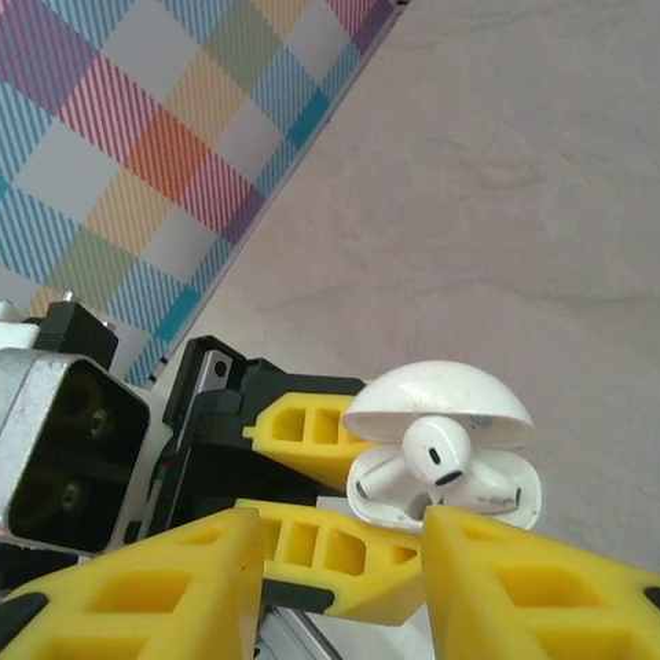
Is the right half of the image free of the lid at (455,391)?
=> no
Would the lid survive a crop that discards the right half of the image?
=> no
